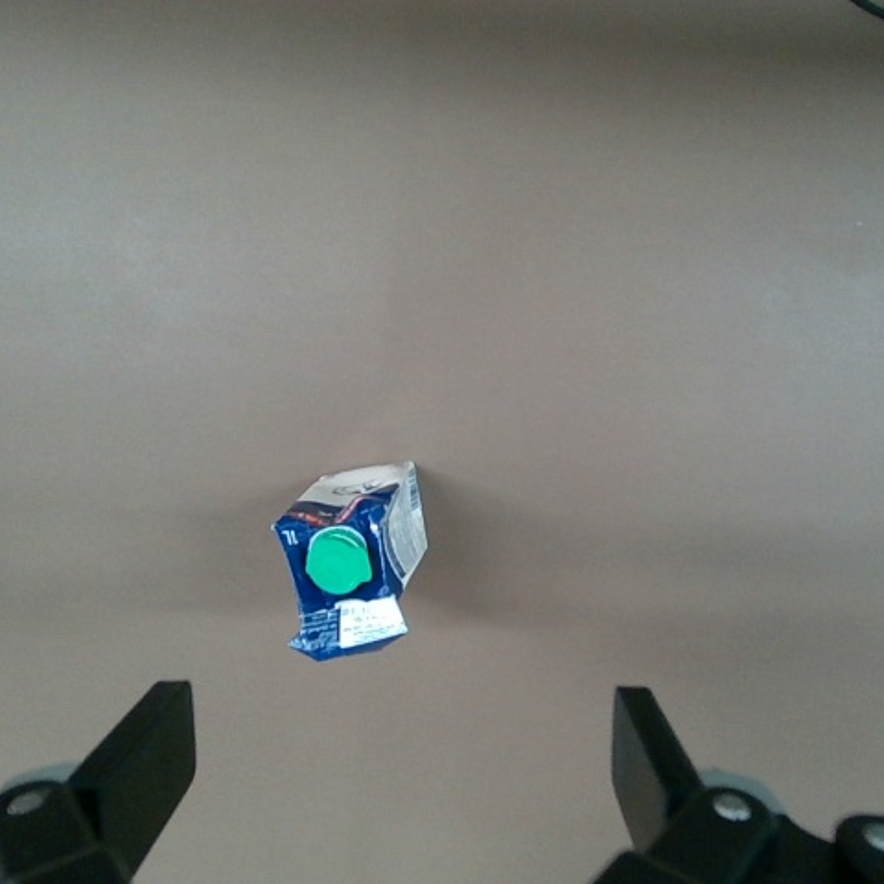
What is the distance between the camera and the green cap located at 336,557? roughly 351 mm
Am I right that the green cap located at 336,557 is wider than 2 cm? yes
